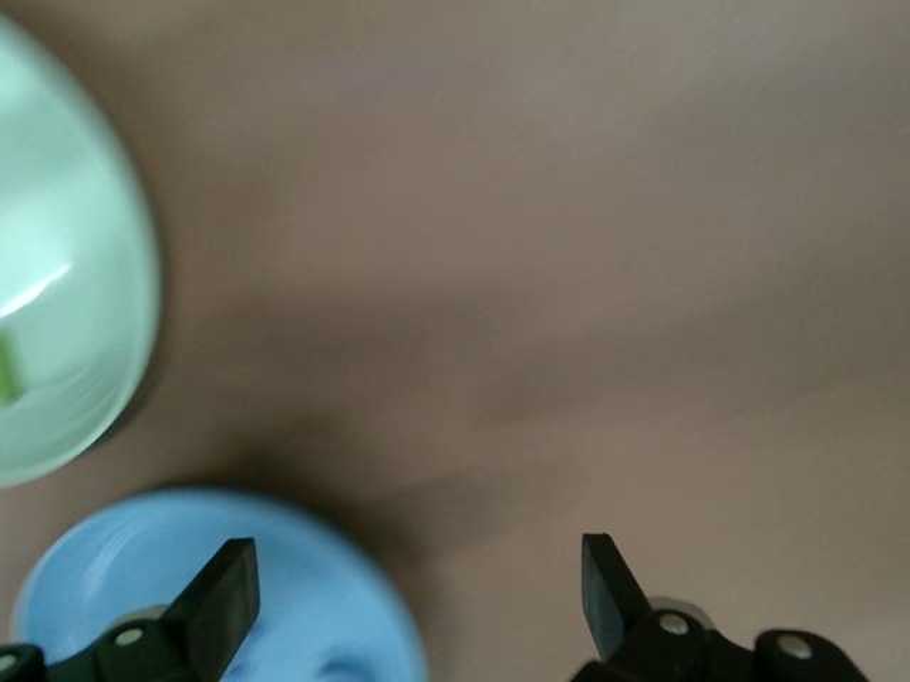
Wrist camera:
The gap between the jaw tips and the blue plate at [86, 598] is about 21.4cm.
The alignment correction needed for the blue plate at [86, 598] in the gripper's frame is 17.3cm left and 7.9cm down.
